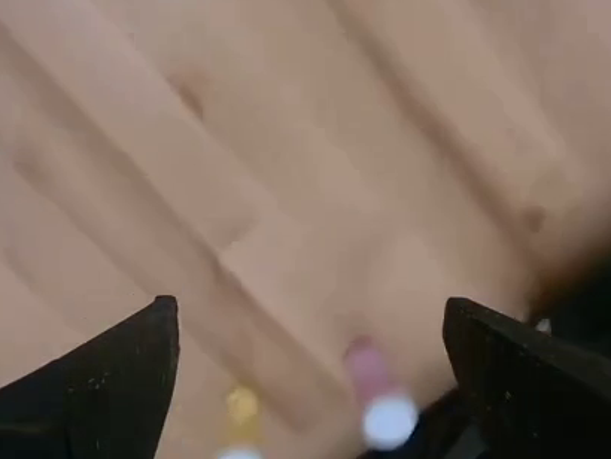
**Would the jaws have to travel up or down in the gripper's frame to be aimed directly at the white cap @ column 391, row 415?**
Move down.

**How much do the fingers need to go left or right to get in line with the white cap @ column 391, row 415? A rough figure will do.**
Estimate: 5 cm to the right.

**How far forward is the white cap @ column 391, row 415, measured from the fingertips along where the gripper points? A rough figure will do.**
9 cm forward.

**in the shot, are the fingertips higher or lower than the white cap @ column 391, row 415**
In the shot, the fingertips appear higher than the white cap @ column 391, row 415.

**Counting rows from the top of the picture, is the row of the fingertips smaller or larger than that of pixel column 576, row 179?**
The row number is larger for the fingertips.

